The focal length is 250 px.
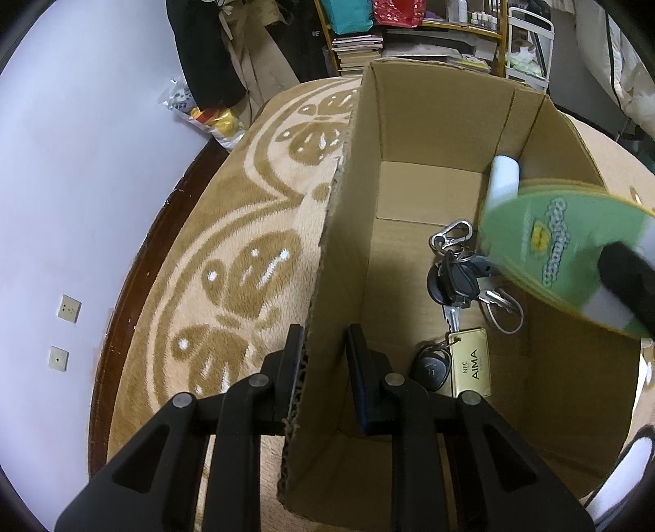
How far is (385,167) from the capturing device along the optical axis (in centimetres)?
22.2

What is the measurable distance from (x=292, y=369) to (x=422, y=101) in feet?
0.65

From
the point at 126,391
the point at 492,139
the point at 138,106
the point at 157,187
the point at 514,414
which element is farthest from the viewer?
the point at 157,187

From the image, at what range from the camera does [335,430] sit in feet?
0.44

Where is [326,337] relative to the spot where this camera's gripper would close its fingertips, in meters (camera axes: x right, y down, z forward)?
(0.001, -0.009, -0.039)

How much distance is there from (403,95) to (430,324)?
0.559 ft

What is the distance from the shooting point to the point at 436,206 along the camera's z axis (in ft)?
0.65

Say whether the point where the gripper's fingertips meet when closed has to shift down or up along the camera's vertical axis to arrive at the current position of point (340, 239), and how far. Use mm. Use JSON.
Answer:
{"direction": "up", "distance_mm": 46}

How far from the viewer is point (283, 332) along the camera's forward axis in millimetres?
194

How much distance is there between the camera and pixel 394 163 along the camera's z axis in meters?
0.22

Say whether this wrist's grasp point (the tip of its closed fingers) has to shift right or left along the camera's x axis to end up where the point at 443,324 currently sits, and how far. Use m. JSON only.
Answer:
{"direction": "right", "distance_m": 0.084}

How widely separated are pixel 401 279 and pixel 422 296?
0.02m

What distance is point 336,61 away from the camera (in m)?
0.75

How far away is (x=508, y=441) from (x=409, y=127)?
216mm

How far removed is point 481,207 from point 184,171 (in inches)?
45.98

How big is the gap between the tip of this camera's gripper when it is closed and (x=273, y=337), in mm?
79

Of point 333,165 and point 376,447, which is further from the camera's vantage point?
point 333,165

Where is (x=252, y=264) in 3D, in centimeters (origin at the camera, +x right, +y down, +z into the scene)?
(-6.9, -0.3, 23.7)

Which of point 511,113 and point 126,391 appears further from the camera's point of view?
point 126,391

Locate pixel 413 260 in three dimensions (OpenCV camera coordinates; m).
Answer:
(0.068, -0.005, 0.184)

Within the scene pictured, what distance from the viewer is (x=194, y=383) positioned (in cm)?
20.0

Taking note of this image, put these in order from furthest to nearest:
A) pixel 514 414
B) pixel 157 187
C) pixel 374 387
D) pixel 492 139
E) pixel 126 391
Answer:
pixel 157 187 > pixel 126 391 > pixel 492 139 > pixel 514 414 > pixel 374 387

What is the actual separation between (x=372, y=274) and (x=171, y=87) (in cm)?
107.8

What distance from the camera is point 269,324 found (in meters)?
0.20

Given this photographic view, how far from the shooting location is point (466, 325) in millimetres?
156

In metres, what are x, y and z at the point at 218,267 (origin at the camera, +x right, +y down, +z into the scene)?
(-0.111, -0.001, 0.249)

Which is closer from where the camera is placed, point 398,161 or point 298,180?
point 398,161
